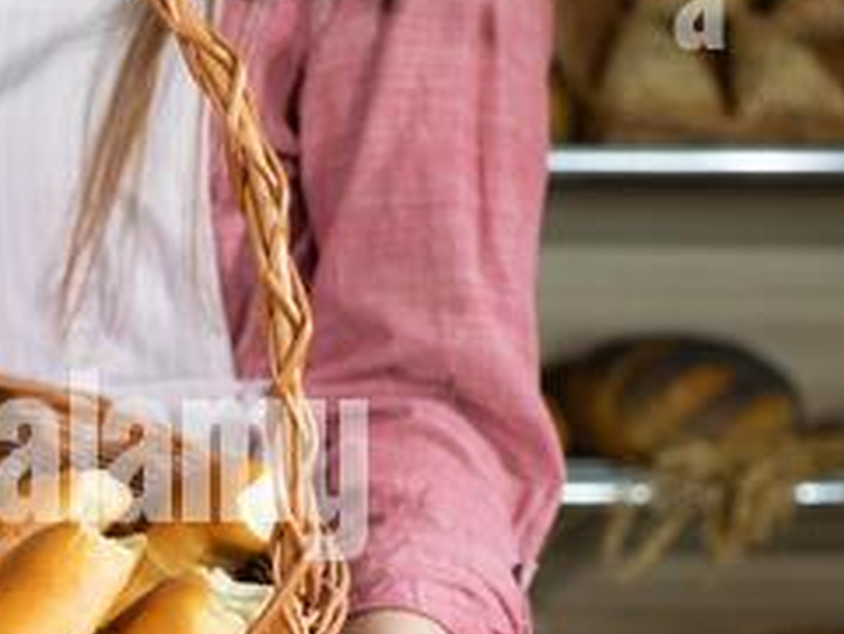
is the dark bread loaf at x=670, y=397 further away than 400cm from cam
nope
is point x=183, y=548 further away than 69cm from cam
yep
is point x=793, y=278 further away than 380cm from cam
nope
